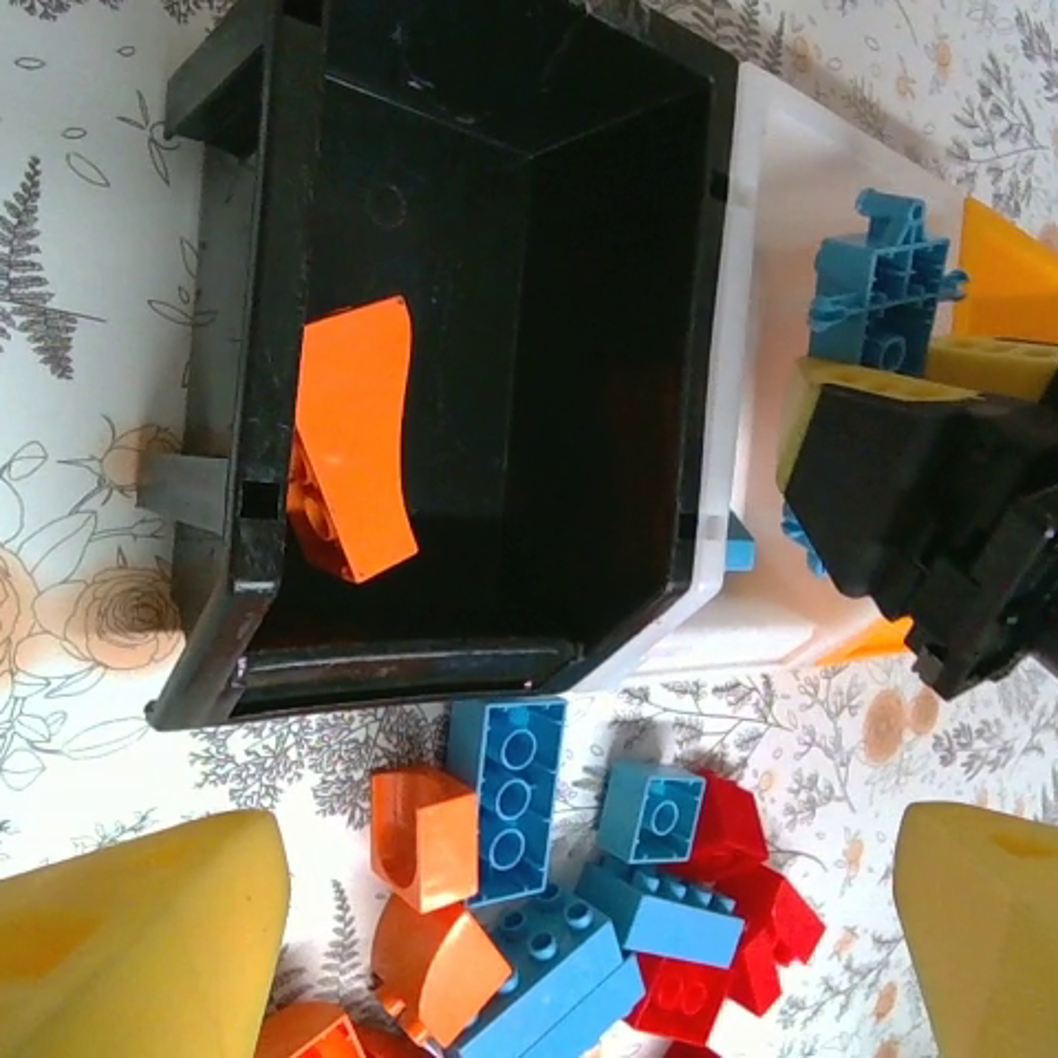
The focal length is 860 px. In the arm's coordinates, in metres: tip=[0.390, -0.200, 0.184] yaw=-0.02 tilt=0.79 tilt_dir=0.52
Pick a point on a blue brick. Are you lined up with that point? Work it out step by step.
Blue brick: at (668, 915)
Where the gripper would land, going straight down: (233, 664)
Error right in the image ≈ 0.152 m
Error up in the image ≈ -0.121 m
Image right, in the arm's axes = (cos(yaw), sin(yaw)) = (cos(-0.02), sin(-0.02)) = (1.000, -0.020)
Image up, in the arm's axes = (-sin(yaw), cos(yaw)) = (0.020, 1.000)
Move = error right * image right + error up * image up = 0.152 * (1.000, -0.020) + (-0.121) * (0.020, 1.000) = (0.150, -0.124) m
Goal = tip + move = (0.390, -0.200) + (0.150, -0.124) = (0.540, -0.324) m
Distance to move = sqrt(0.150^2 + (-0.124)^2) = 0.195 m
Lined up (within 0.02 m)? 0.195 >= 0.02, so no
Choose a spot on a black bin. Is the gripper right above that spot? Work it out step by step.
Black bin: at (503, 164)
Where the gripper would land, going straight down: (233, 664)
Error right in the image ≈ 0.102 m
Error up in the image ≈ 0.134 m
Image right, in the arm's axes = (cos(yaw), sin(yaw)) = (cos(-0.02), sin(-0.02)) = (1.000, -0.020)
Image up, in the arm's axes = (-sin(yaw), cos(yaw)) = (0.020, 1.000)
Move = error right * image right + error up * image up = 0.102 * (1.000, -0.020) + 0.134 * (0.020, 1.000) = (0.105, 0.132) m
Goal = tip + move = (0.390, -0.200) + (0.105, 0.132) = (0.495, -0.068) m
Distance to move = sqrt(0.105^2 + 0.132^2) = 0.169 m
Lined up (within 0.02 m)? 0.169 >= 0.02, so no
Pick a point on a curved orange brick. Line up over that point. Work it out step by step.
Curved orange brick: at (439, 968)
Where the gripper would land, going straight down: (233, 664)
Error right in the image ≈ 0.059 m
Error up in the image ≈ -0.103 m
Image right, in the arm's axes = (cos(yaw), sin(yaw)) = (cos(-0.02), sin(-0.02)) = (1.000, -0.020)
Image up, in the arm's axes = (-sin(yaw), cos(yaw)) = (0.020, 1.000)
Move = error right * image right + error up * image up = 0.059 * (1.000, -0.020) + (-0.103) * (0.020, 1.000) = (0.057, -0.104) m
Goal = tip + move = (0.390, -0.200) + (0.057, -0.104) = (0.447, -0.304) m
Distance to move = sqrt(0.057^2 + (-0.104)^2) = 0.119 m
Lined up already (within 0.02 m)? 0.119 >= 0.02, so no
